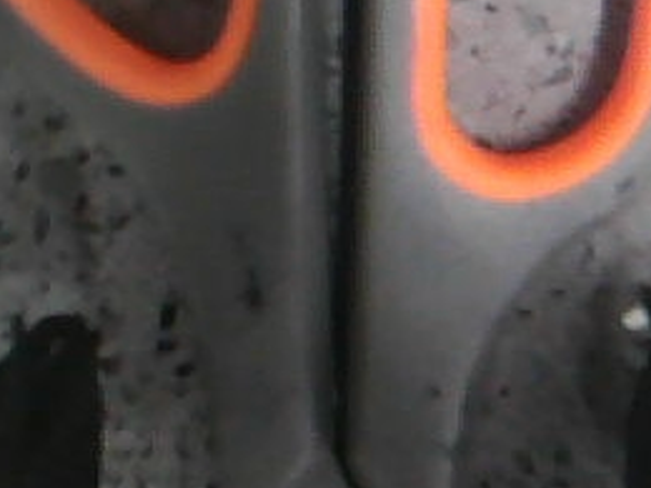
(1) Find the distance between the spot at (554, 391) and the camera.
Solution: 135 mm.
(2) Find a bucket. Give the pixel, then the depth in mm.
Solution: Not visible.
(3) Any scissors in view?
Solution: Yes.
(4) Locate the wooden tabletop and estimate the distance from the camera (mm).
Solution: Not visible.
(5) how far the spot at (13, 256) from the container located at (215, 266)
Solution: Not in this picture.
